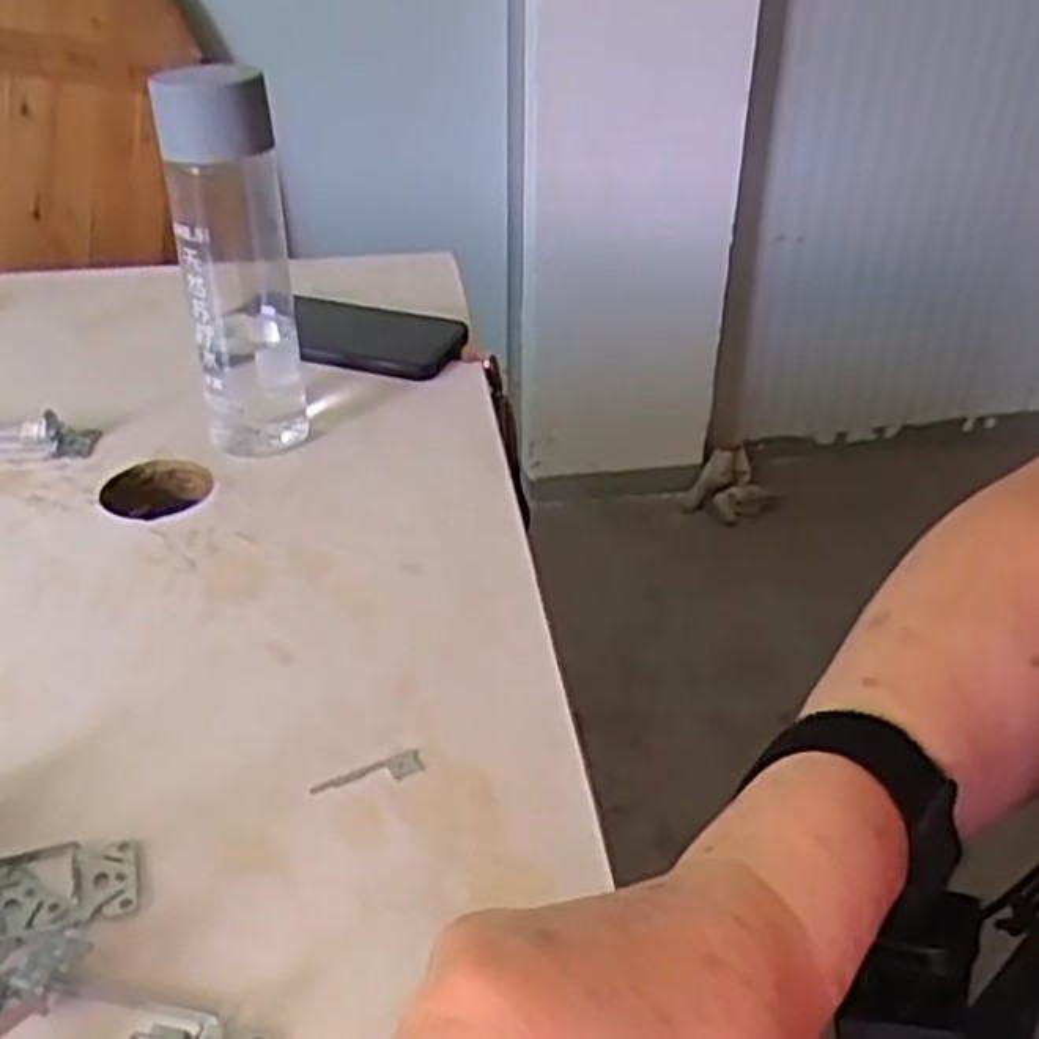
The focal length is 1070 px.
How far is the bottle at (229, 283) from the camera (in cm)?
58.2
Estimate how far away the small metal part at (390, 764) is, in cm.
41.8
